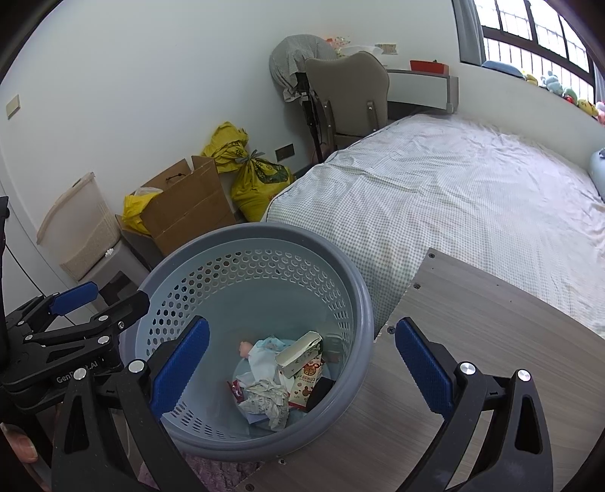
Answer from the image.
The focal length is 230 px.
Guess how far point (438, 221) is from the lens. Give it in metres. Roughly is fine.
0.40 metres
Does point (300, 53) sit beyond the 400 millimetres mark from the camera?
Yep
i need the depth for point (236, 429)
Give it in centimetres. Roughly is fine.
27 centimetres
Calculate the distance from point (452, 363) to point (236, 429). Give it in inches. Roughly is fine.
14 inches
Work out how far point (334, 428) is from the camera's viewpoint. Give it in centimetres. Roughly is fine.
14 centimetres
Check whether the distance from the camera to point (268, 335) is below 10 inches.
Nope
